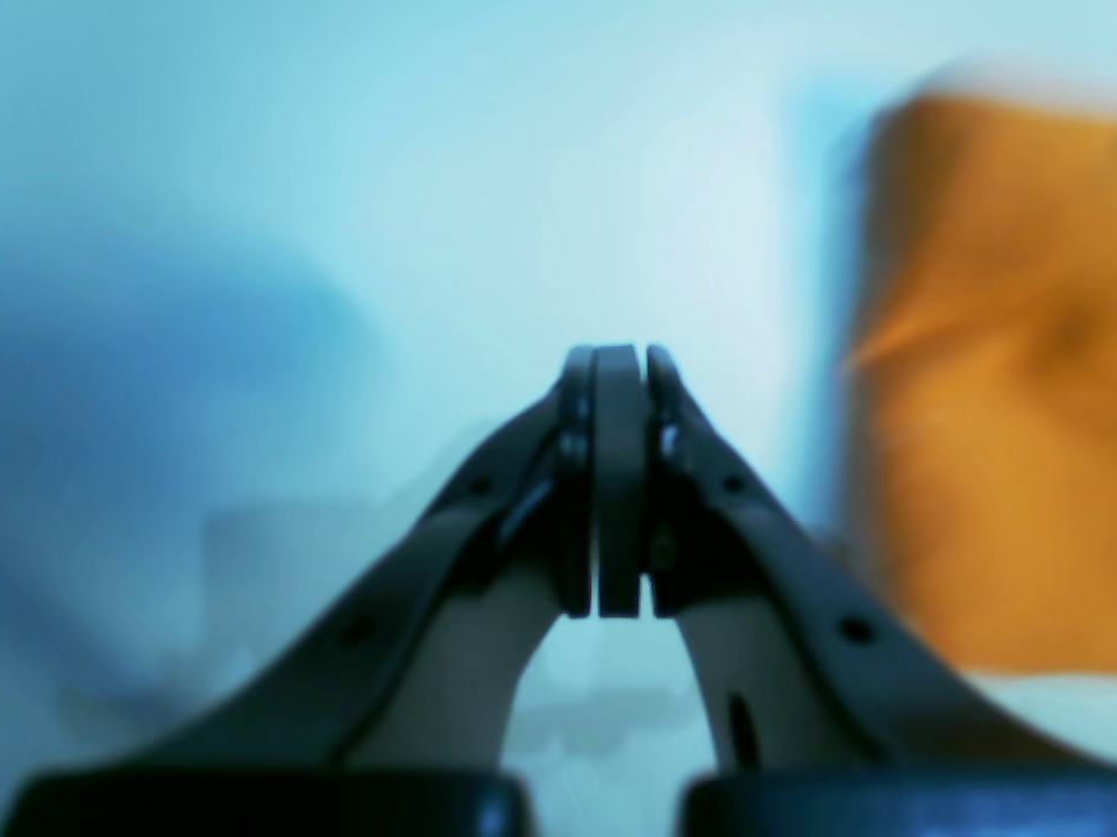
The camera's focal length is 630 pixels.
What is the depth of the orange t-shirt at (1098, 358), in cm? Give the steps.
Real span ≈ 15.7 cm
Edges: (1096, 673), (1100, 116)
Span in the image = √((1100 − 1096)² + (673 − 116)²) = 557 px
Depth = focal length × real span ÷ span in the image = 630 × 15.7 ÷ 557 = 17.8 cm
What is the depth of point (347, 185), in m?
0.172
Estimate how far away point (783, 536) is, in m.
0.073
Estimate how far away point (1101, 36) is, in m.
0.177
